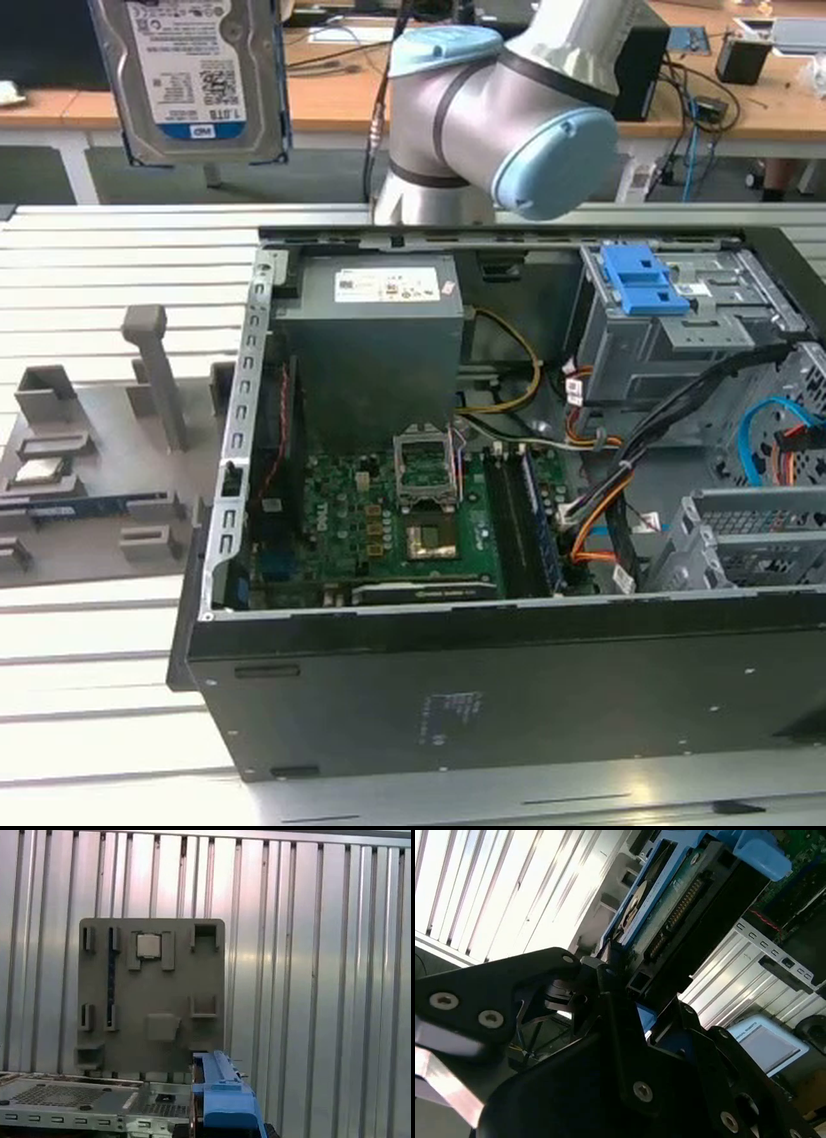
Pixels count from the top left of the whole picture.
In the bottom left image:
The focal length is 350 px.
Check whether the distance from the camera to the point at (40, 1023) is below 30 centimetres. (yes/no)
no

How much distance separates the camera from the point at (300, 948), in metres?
0.514

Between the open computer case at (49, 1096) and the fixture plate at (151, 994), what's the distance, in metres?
0.189

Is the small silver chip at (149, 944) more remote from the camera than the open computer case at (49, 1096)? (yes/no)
yes

